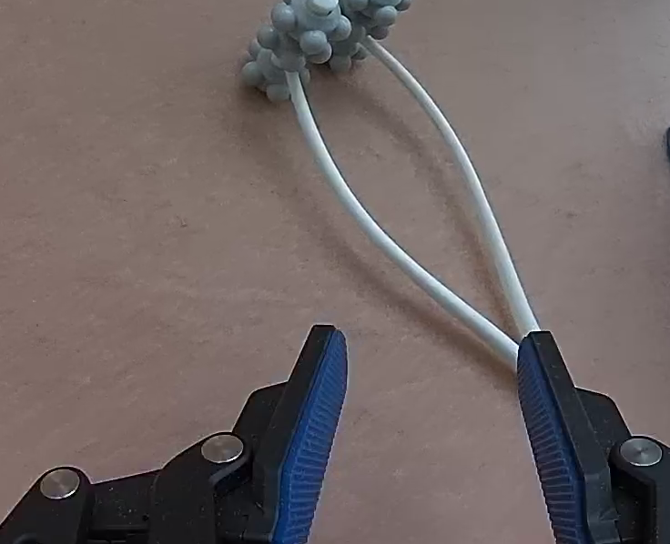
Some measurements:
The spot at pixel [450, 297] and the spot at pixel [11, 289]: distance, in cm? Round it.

Around 13 cm

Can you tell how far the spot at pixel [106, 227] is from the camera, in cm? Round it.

Around 15 cm

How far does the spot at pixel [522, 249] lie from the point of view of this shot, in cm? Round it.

Around 20 cm

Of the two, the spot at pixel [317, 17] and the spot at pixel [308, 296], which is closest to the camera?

The spot at pixel [317, 17]

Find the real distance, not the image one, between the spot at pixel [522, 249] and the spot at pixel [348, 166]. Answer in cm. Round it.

Around 7 cm

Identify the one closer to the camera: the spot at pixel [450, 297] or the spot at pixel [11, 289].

The spot at pixel [11, 289]

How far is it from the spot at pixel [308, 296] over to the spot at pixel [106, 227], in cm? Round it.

Around 6 cm

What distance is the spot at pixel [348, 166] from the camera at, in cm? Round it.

Around 18 cm

